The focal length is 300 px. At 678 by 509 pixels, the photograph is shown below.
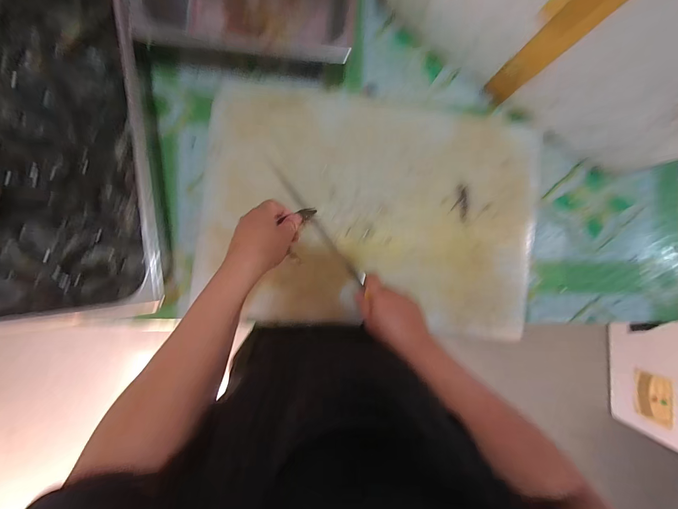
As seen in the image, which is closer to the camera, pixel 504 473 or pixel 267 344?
pixel 504 473

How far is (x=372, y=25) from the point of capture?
22.01 inches

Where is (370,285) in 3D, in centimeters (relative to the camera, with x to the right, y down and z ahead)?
(4.9, 4.8, 46.4)

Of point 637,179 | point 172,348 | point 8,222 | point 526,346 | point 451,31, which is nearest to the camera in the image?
point 172,348

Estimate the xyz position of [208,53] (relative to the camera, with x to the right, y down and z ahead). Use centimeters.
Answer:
(-23.2, -35.6, 53.7)

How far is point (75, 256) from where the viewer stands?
45.7cm

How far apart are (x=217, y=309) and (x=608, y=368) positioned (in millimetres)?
2036

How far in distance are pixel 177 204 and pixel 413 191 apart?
1.382 feet

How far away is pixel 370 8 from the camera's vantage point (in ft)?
1.829

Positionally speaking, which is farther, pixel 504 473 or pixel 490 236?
pixel 490 236

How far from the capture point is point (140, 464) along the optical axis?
27.0 centimetres

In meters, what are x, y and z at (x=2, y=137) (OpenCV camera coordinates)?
(-0.506, -0.176, 0.455)

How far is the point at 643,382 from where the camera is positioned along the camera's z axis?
1.312 meters

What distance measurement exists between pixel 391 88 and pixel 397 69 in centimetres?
4.0

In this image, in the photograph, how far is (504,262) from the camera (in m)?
0.568

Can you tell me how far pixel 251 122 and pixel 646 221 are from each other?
793 mm

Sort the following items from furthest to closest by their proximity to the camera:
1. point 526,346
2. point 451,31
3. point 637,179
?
point 526,346, point 637,179, point 451,31

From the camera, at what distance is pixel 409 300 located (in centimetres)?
45.3

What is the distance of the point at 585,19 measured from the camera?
38.2 centimetres

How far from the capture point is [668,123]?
0.432 metres

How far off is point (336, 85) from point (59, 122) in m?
0.442

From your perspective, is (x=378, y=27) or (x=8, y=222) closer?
(x=8, y=222)

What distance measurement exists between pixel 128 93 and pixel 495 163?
0.600 metres
